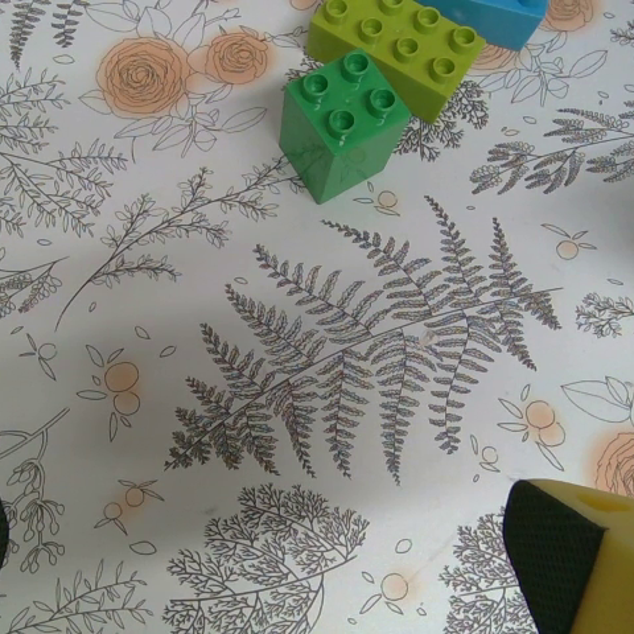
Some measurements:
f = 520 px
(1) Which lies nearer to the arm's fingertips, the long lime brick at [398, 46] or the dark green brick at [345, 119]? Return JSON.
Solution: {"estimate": "dark green brick"}
